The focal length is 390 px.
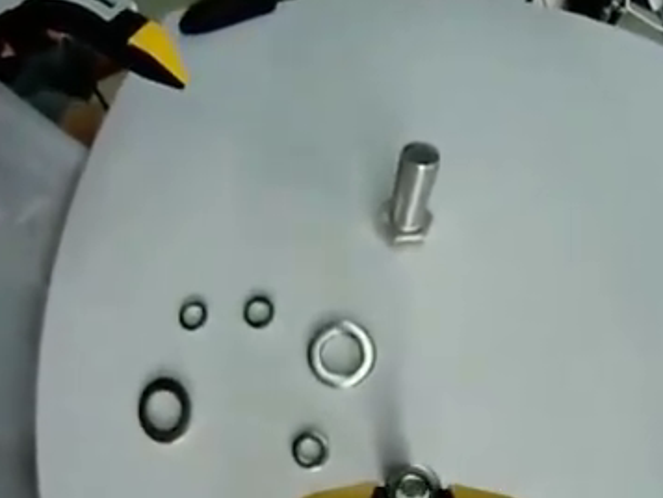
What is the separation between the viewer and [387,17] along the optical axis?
0.374m

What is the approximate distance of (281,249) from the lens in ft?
0.766

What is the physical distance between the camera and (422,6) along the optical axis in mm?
391

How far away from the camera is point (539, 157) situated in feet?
0.874

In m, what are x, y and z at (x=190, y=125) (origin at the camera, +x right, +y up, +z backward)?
(-0.116, 0.103, -0.298)

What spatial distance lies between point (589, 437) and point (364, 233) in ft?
0.589

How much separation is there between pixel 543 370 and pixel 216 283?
19.4cm

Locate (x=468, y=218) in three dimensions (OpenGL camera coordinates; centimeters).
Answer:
(8.6, 2.1, -23.9)

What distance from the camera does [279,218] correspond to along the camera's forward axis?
245 millimetres

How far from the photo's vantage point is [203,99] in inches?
12.35

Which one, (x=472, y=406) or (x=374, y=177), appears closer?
(x=472, y=406)

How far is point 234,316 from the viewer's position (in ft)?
0.703

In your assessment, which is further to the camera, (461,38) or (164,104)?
(461,38)

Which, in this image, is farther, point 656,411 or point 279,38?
point 279,38

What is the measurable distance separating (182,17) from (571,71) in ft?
1.387

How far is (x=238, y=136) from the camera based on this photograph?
11.24 inches

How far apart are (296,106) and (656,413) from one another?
13.27 inches

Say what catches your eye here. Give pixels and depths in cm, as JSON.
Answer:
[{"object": "small washer", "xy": [413, 493], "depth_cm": 10.7}]
